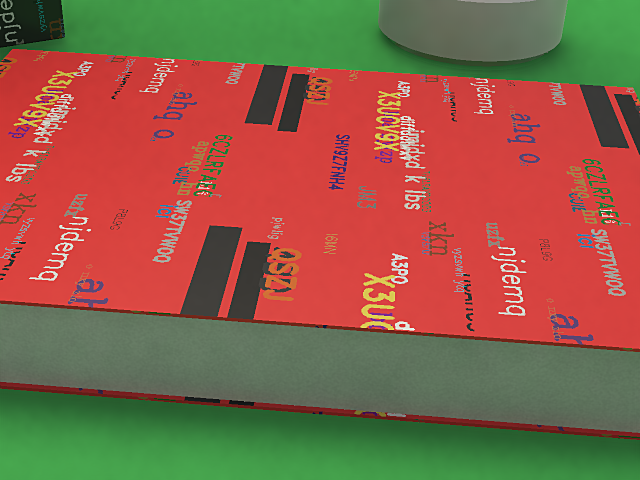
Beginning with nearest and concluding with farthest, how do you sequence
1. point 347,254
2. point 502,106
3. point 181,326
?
point 181,326 < point 347,254 < point 502,106

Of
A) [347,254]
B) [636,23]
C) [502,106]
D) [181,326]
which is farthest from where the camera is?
[636,23]

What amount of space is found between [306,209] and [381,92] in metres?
0.09

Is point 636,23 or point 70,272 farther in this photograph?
point 636,23

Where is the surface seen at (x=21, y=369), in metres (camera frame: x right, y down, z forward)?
(-0.076, 0.033, 0.253)

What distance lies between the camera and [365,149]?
0.32 metres

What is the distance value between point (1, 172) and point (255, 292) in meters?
0.10

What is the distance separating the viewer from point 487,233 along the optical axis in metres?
0.27

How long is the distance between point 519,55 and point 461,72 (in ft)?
0.09

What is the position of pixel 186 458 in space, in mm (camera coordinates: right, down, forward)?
(-32, 52, 236)

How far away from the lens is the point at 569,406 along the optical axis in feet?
0.80

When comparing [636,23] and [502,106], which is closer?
[502,106]

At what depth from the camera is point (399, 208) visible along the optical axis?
284 millimetres

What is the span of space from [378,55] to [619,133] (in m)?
0.16

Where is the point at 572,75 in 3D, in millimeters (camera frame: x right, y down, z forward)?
(114, -74, 447)

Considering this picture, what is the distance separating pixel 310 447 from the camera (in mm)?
241

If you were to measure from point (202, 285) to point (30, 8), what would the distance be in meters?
0.25

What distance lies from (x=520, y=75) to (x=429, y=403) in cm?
23.6

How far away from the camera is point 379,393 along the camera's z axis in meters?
0.25

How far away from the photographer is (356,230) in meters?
0.27

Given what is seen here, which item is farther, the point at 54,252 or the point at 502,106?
the point at 502,106

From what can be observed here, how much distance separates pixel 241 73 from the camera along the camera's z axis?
1.192 ft

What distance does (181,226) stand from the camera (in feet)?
0.89
